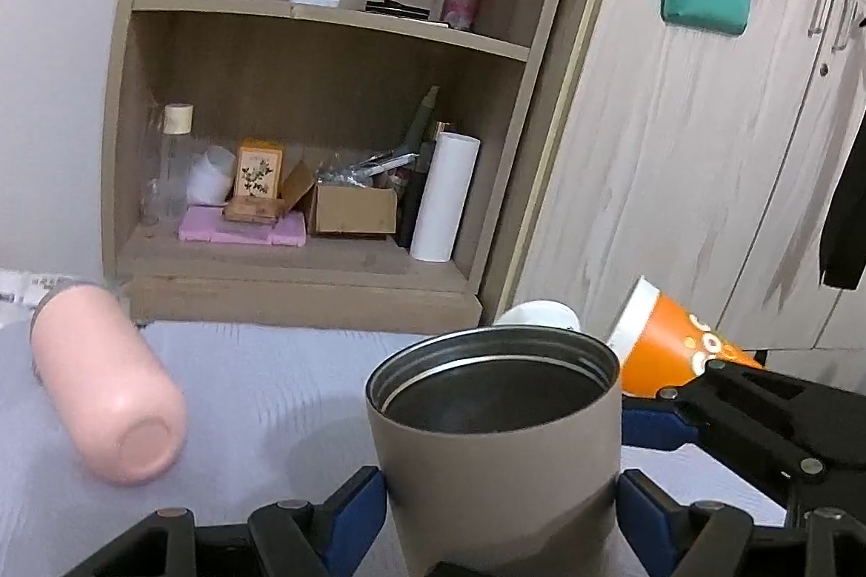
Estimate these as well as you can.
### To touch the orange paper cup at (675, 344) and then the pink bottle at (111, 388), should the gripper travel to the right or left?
left

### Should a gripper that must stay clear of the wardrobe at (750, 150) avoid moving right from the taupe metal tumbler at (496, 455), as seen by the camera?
yes

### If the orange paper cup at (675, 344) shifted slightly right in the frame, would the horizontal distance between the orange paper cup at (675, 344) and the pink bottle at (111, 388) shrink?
no

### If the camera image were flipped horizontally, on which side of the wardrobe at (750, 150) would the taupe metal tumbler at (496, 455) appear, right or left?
right

